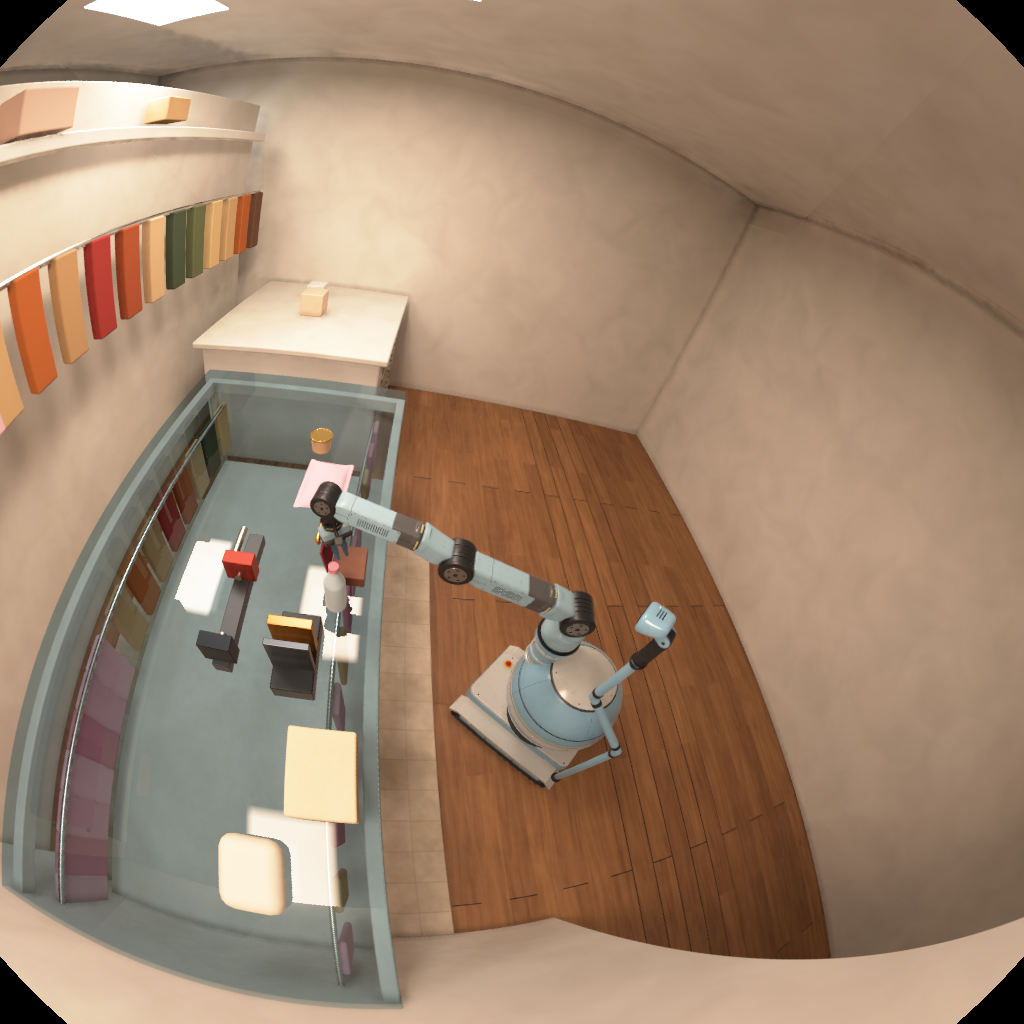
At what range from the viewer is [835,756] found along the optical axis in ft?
6.012

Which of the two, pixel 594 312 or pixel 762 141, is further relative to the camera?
pixel 594 312

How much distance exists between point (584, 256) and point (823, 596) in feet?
11.551

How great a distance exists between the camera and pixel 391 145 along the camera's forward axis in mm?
2308

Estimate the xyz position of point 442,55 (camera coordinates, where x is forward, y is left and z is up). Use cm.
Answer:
(155.6, 49.6, 325.9)

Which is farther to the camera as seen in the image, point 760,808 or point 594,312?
point 594,312

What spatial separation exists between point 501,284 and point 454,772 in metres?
3.825

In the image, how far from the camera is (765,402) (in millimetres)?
2991

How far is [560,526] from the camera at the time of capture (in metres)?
3.292

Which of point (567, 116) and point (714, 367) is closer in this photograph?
point (567, 116)

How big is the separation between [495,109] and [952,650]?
16.318 ft

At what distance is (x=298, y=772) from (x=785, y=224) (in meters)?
4.865

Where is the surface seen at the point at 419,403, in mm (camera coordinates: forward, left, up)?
(3942, 930, 1091)

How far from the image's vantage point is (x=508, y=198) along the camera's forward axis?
2.816 metres

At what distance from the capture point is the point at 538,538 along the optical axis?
10.231 feet

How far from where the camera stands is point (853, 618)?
2013 millimetres

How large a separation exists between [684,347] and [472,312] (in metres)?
2.381

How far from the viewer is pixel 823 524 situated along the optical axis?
7.787ft

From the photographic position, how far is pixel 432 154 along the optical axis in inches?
95.76

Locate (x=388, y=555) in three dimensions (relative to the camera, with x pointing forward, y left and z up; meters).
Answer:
(2.551, 0.798, -0.281)

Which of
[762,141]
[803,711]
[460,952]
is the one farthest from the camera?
[803,711]

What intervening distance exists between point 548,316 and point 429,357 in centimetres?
126.1

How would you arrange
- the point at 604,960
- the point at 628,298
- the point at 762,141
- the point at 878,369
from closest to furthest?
the point at 604,960
the point at 762,141
the point at 878,369
the point at 628,298
